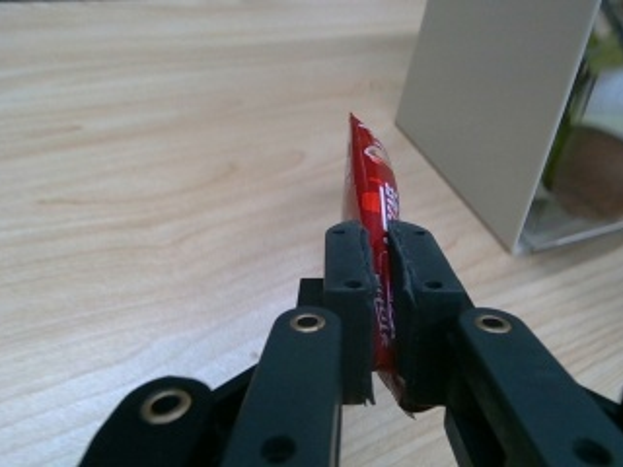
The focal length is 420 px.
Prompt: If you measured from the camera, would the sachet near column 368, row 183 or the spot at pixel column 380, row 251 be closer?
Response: The spot at pixel column 380, row 251

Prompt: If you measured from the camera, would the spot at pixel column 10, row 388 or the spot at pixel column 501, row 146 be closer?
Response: The spot at pixel column 10, row 388

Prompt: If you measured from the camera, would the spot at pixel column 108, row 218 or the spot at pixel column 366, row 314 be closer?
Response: The spot at pixel column 366, row 314

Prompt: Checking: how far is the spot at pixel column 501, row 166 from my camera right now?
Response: 0.214 metres

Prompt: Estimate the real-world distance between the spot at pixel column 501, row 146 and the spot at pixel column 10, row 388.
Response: 0.234 metres

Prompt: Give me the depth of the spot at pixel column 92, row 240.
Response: 0.201 metres

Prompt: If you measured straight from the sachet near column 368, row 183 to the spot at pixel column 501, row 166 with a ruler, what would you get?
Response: 0.120 metres

